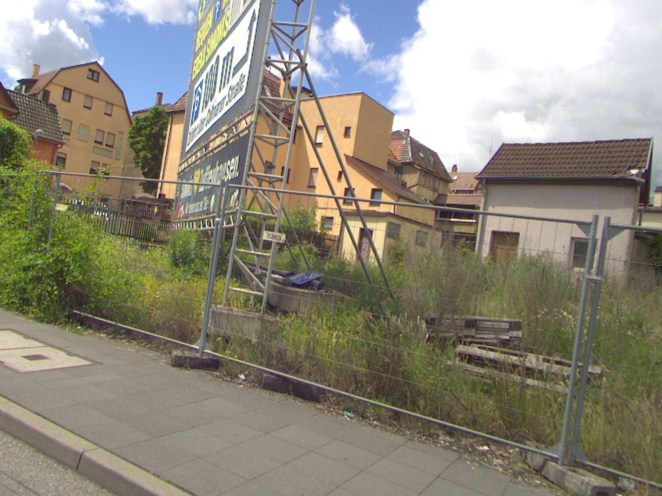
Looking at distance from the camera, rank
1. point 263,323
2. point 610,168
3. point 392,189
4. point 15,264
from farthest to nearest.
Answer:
point 392,189 → point 610,168 → point 15,264 → point 263,323

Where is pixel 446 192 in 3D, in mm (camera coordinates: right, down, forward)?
(13444, -6348, 65741)

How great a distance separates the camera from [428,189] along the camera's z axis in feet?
196

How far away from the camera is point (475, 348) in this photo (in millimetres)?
6539

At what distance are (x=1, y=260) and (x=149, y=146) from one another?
137 ft

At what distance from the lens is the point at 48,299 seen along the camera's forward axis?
675cm

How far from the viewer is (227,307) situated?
6.88 meters

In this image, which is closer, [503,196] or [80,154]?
[503,196]

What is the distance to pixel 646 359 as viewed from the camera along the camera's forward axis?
22.9ft

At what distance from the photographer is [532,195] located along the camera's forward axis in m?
19.2

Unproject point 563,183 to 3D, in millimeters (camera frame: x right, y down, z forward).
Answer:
(7423, -2016, 18436)

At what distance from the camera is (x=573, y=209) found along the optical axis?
18.4 metres

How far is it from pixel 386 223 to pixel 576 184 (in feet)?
34.7

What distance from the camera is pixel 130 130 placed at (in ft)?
156

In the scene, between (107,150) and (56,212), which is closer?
(56,212)

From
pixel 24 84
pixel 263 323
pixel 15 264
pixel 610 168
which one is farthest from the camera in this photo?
pixel 24 84

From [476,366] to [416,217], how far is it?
91.0 ft

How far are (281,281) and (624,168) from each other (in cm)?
1414

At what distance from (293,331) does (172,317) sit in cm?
154

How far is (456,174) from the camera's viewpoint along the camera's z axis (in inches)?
2880

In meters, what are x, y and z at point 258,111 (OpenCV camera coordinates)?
(-0.97, -1.73, 6.97)

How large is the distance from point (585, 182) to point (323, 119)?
44.8 feet

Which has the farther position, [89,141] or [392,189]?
[89,141]
